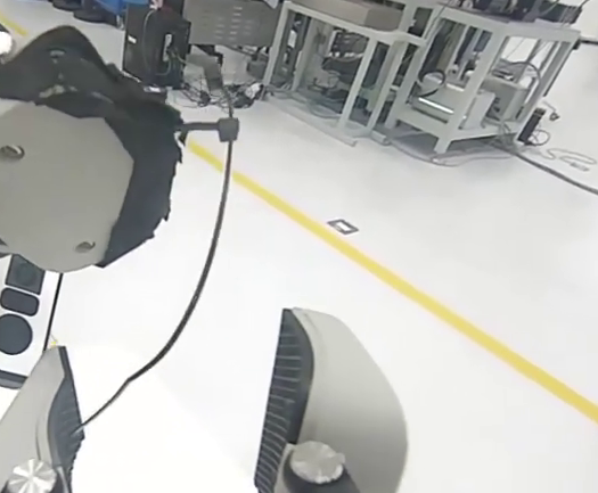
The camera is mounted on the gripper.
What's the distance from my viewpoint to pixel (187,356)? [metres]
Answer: Roughly 1.538 metres.
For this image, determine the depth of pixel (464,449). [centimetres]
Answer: The depth is 161.7 centimetres.
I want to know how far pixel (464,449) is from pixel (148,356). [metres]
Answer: They're about 1.003 metres apart.
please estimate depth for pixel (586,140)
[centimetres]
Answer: Estimated at 504.2 centimetres.
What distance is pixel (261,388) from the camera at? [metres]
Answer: Its depth is about 1.533 metres.
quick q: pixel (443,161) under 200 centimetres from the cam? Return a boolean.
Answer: false
